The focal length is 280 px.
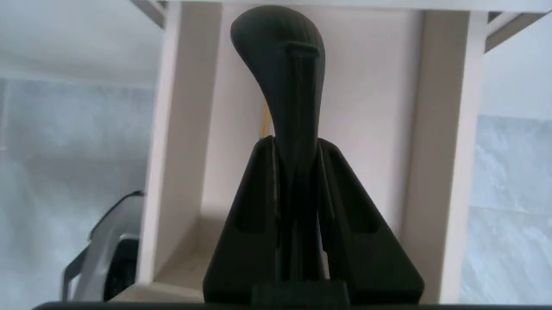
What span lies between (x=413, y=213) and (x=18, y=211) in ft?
4.479

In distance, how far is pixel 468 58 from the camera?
31.4 cm

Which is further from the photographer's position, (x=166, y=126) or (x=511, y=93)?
(x=511, y=93)

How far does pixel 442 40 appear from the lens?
1.211 feet

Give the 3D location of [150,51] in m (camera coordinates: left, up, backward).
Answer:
(0.208, 0.175, -0.467)

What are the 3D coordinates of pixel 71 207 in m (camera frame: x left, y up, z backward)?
(0.754, -0.194, -1.026)

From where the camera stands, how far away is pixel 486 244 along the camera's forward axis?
77.4 cm

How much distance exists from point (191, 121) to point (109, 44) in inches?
7.90

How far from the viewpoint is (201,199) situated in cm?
48.0

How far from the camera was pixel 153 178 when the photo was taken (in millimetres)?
341

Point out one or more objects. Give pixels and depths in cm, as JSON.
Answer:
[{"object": "open drawer", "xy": [445, 172], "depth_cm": 33.9}]

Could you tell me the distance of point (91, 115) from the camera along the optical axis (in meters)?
1.001

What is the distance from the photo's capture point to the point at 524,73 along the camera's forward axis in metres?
0.407

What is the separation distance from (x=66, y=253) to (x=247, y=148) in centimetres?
100.0

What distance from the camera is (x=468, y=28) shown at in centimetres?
30.7

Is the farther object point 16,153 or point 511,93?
point 16,153

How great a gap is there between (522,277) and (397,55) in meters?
0.783

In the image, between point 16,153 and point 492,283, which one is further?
point 16,153
